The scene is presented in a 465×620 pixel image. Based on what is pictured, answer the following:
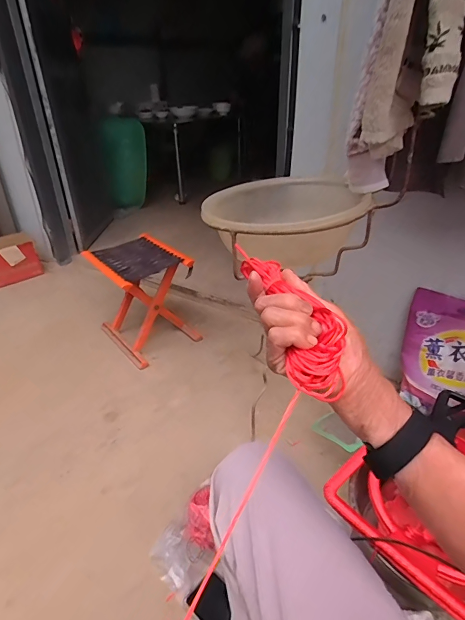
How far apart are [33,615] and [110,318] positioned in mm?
949

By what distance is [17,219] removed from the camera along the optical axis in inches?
77.93

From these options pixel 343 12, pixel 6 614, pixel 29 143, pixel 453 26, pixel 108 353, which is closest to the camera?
pixel 453 26

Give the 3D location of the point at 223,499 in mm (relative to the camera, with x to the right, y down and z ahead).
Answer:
(-12, 239, 478)

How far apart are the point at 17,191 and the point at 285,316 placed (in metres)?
2.00

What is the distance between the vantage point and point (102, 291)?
1606 mm

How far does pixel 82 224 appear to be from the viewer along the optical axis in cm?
209.4

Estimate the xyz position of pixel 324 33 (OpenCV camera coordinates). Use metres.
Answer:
(0.225, -0.677, 0.930)

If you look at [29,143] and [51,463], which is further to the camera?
[29,143]

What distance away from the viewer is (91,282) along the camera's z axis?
5.522 feet

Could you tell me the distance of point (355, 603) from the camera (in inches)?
14.46

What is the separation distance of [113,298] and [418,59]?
130.8 cm

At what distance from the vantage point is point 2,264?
1788 millimetres

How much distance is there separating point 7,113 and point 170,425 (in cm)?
158.2

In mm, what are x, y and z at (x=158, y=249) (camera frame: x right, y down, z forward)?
(-260, -213, 1325)

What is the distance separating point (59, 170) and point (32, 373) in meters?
1.05

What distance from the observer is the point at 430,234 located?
914mm

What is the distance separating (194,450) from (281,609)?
0.64m

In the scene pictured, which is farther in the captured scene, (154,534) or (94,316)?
(94,316)

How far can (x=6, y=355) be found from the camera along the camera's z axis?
1.38 metres

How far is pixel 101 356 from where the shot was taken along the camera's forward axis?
1.33m

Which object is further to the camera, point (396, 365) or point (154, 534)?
point (396, 365)

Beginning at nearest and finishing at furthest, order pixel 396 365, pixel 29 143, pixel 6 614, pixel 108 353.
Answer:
pixel 6 614
pixel 396 365
pixel 108 353
pixel 29 143
